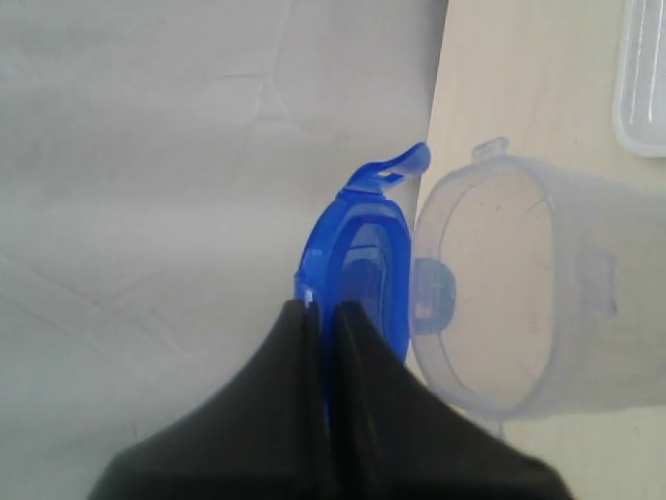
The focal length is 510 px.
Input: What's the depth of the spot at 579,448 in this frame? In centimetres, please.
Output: Around 32.3 centimetres
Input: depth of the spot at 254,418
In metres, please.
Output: Around 0.068 metres
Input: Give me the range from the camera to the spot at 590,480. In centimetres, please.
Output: Around 31.2 centimetres
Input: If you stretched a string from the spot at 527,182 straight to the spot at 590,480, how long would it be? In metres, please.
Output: Around 0.203 metres
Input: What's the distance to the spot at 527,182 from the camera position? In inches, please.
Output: Around 15.4 inches
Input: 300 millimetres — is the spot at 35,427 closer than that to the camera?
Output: No
